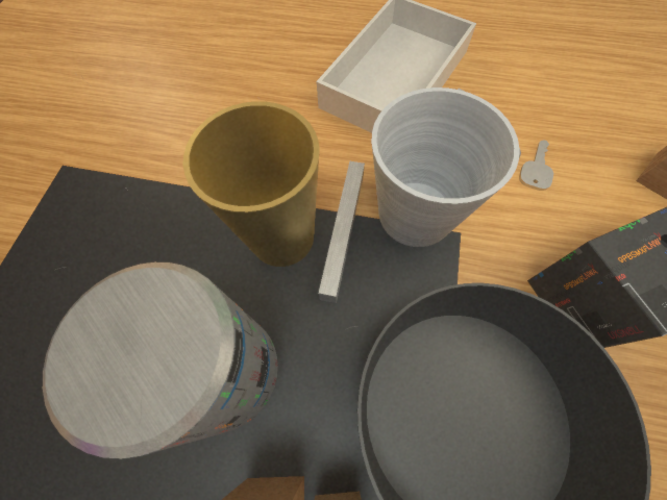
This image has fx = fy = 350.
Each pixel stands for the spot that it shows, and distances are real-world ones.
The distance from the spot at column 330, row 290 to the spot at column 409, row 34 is 0.29 metres.
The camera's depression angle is 67 deg.
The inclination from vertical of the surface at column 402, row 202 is 8 deg.
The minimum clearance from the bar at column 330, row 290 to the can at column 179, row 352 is 0.04 metres.
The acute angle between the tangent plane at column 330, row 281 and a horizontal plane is 0 deg.
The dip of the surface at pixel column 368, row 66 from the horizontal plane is 0 deg.
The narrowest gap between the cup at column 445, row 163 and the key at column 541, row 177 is 0.06 metres.
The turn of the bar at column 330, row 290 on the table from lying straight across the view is 78 deg.
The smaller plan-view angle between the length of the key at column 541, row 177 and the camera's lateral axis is 67 deg.
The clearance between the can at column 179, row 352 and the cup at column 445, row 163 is 0.10 metres.
